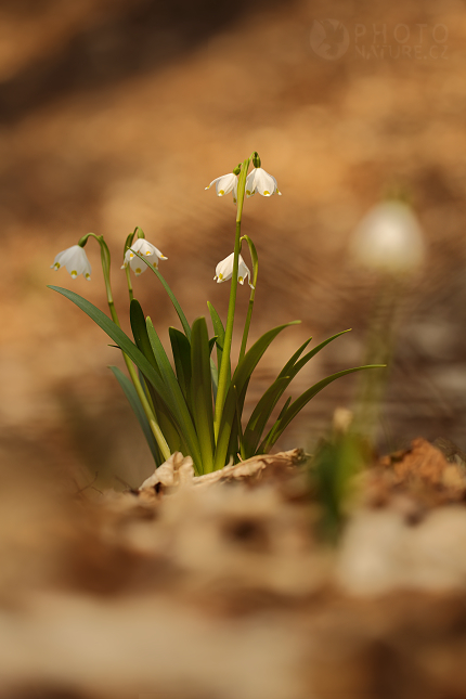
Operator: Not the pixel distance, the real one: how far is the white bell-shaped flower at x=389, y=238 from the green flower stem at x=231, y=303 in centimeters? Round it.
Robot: About 27 centimeters
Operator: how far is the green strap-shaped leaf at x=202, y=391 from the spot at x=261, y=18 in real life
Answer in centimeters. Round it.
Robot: About 38 centimeters
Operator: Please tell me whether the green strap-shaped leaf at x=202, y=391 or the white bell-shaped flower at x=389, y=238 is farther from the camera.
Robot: The green strap-shaped leaf
